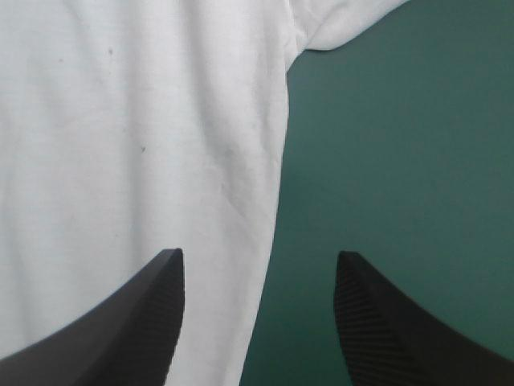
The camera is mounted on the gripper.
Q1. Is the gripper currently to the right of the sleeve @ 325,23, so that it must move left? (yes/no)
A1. no

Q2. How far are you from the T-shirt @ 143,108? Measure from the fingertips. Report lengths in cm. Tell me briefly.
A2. Straight-line range from the fingertips to the T-shirt @ 143,108: 13.1 cm.

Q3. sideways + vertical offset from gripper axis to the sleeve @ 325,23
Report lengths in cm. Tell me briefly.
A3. It's 3.7 cm to the right and 7.3 cm up.

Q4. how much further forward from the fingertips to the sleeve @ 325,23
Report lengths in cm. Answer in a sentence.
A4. Counting only the direction the gripper points, the sleeve @ 325,23 is ahead of the jaw tips by 13.5 cm.

